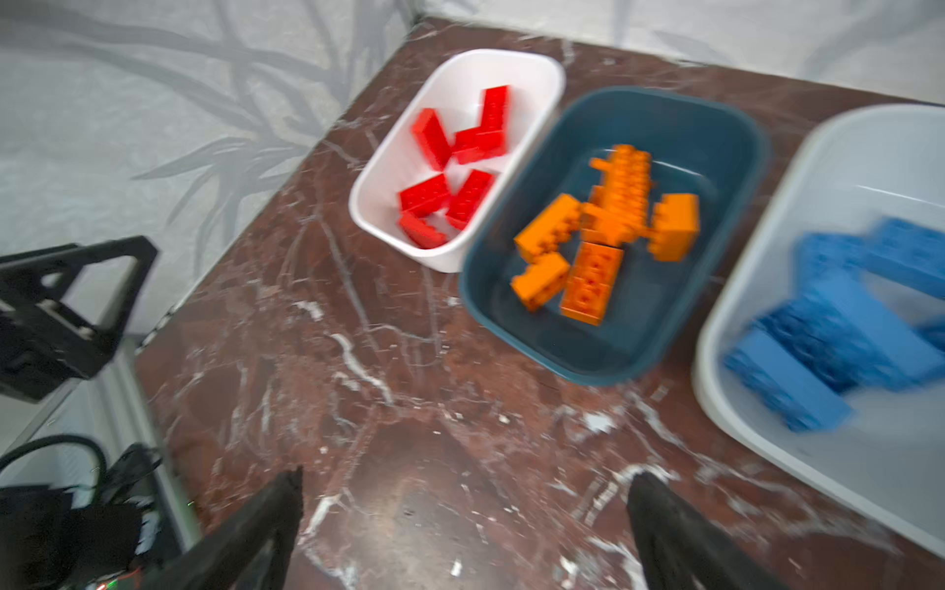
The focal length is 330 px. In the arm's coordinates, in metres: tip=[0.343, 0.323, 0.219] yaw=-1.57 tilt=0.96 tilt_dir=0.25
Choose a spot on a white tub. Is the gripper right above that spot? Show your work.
White tub: at (822, 195)
Where the gripper would land: (539, 475)
Offset right in the picture ≈ 0.250 m
Offset up in the picture ≈ 0.192 m
Picture right, in the arm's axes = (cos(yaw), sin(yaw)) = (cos(-1.57), sin(-1.57)) = (0.001, -1.000)
Picture up, in the arm's axes = (-sin(yaw), cos(yaw)) = (1.000, 0.001)
Move = offset right * picture right + offset up * picture up = 0.250 * (0.001, -1.000) + 0.192 * (1.000, 0.001) = (0.192, -0.250) m
Goal = tip + move = (0.343, 0.323) + (0.192, -0.250) = (0.535, 0.073) m
Length of the move = sqrt(0.192^2 + (-0.250)^2) = 0.315 m
Lined up (within 0.02 m)? 0.315 >= 0.02, so no
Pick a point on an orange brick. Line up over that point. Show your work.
Orange brick: at (598, 259)
Where the gripper would land: (539, 475)
Offset right in the picture ≈ 0.072 m
Offset up in the picture ≈ 0.161 m
Picture right, in the arm's axes = (cos(yaw), sin(yaw)) = (cos(-1.57), sin(-1.57)) = (0.001, -1.000)
Picture up, in the arm's axes = (-sin(yaw), cos(yaw)) = (1.000, 0.001)
Move = offset right * picture right + offset up * picture up = 0.072 * (0.001, -1.000) + 0.161 * (1.000, 0.001) = (0.161, -0.072) m
Goal = tip + move = (0.343, 0.323) + (0.161, -0.072) = (0.504, 0.251) m
Length of the move = sqrt(0.161^2 + (-0.072)^2) = 0.176 m
Lined up to begin with (within 0.02 m)? 0.176 >= 0.02, so no
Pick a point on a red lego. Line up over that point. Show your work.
Red lego: at (467, 199)
Where the gripper would land: (539, 475)
Offset right in the picture ≈ -0.047 m
Offset up in the picture ≈ 0.254 m
Picture right, in the arm's axes = (cos(yaw), sin(yaw)) = (cos(-1.57), sin(-1.57)) = (0.001, -1.000)
Picture up, in the arm's axes = (-sin(yaw), cos(yaw)) = (1.000, 0.001)
Move = offset right * picture right + offset up * picture up = -0.047 * (0.001, -1.000) + 0.254 * (1.000, 0.001) = (0.254, 0.047) m
Goal = tip + move = (0.343, 0.323) + (0.254, 0.047) = (0.597, 0.370) m
Length of the move = sqrt(0.254^2 + 0.047^2) = 0.258 m
Lined up to begin with (within 0.02 m)? 0.258 >= 0.02, so no
